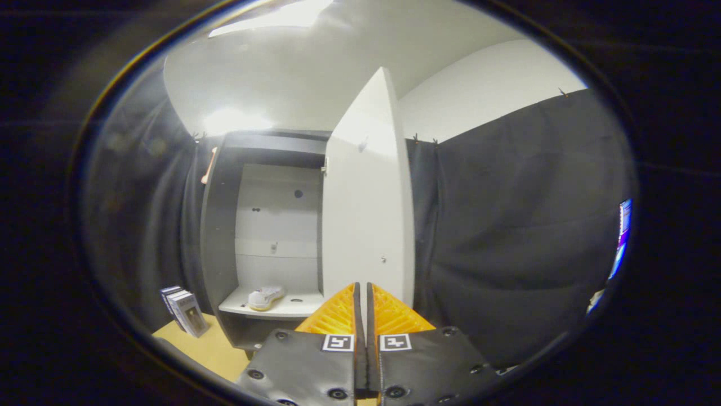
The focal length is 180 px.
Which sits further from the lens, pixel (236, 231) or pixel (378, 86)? Pixel (236, 231)
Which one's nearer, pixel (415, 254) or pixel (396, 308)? Pixel (396, 308)
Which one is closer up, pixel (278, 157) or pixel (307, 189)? Pixel (278, 157)
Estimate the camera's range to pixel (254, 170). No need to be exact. 674 mm
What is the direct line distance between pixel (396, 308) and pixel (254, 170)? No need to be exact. 804 mm
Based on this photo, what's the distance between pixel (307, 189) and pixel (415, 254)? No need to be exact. 798 mm
